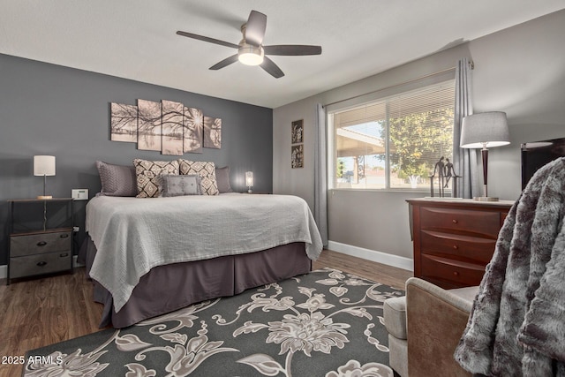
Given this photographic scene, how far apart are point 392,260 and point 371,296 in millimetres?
1151

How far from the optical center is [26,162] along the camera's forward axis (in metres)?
3.29

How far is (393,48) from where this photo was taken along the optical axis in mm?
3055

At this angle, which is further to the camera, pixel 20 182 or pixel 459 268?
pixel 20 182

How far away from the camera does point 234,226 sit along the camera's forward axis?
2553 mm

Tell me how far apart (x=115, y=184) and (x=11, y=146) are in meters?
1.14

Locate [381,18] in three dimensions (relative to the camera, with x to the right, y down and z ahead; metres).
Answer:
(0.88, -1.51, 2.50)

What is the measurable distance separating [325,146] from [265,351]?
3274 millimetres

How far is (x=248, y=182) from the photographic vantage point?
4871mm

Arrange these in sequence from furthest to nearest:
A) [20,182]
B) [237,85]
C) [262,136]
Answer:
[262,136], [237,85], [20,182]

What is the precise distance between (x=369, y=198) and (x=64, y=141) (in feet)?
13.0

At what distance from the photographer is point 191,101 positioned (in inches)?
177

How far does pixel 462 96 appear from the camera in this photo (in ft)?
9.31

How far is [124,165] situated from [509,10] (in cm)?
454

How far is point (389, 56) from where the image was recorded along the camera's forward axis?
327 centimetres

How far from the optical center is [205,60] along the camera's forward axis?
11.0 feet

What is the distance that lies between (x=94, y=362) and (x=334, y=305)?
5.51ft

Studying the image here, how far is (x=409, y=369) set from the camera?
1.02 metres

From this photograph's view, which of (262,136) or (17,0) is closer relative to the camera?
(17,0)

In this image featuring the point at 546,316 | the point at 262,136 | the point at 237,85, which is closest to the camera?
the point at 546,316

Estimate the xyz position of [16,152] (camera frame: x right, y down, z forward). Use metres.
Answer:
(-3.05, -0.41, 3.23)

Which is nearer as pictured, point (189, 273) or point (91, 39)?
point (189, 273)

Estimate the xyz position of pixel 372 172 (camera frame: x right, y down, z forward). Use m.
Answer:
(1.25, -0.22, 3.89)
